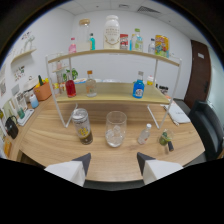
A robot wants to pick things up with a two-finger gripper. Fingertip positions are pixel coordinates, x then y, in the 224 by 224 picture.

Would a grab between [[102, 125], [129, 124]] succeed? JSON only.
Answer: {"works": true}

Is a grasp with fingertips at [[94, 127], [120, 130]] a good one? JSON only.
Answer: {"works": false, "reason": "finger_hits_object"}

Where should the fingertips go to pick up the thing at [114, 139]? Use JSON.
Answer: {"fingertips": [[103, 123], [128, 125]]}

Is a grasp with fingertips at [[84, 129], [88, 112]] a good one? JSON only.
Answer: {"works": false, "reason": "blocked"}

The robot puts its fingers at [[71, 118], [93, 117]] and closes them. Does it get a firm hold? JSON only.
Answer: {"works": true}

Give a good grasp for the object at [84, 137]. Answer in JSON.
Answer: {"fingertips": [[71, 120], [91, 120]]}

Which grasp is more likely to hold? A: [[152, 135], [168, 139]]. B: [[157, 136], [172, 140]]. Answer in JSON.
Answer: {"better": "B", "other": "finger_hits_object"}

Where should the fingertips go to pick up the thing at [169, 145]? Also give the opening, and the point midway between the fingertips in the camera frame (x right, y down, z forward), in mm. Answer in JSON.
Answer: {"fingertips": [[157, 138], [172, 142]], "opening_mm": 78, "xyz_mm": [232, 121, 315]}

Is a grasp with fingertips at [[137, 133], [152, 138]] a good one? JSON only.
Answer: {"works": false, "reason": "misses"}

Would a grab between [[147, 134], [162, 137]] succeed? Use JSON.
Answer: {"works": false, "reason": "finger_hits_object"}

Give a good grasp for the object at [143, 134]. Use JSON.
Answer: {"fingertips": [[139, 128], [153, 134]]}

